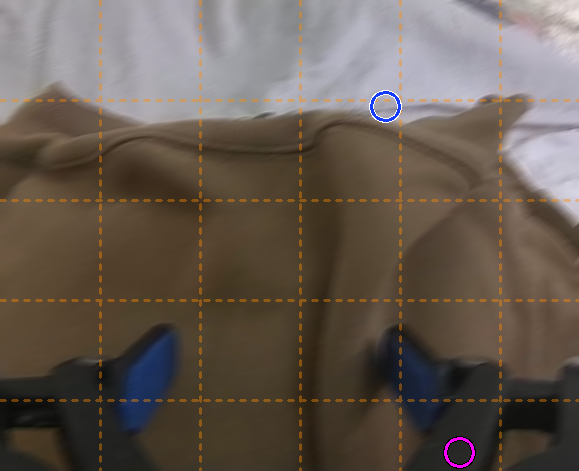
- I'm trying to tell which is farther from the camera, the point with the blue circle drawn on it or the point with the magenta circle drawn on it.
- The point with the blue circle drawn on it.
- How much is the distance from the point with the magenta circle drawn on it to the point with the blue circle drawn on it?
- About 608 millimeters.
